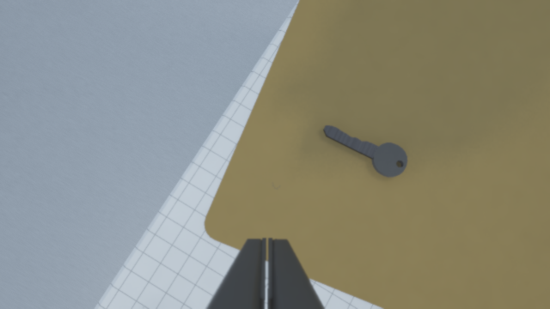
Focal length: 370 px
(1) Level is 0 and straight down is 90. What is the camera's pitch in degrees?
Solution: 77
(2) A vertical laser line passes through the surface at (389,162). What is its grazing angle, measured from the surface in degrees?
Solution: 90
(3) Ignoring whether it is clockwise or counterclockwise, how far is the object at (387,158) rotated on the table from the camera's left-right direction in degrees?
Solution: 17
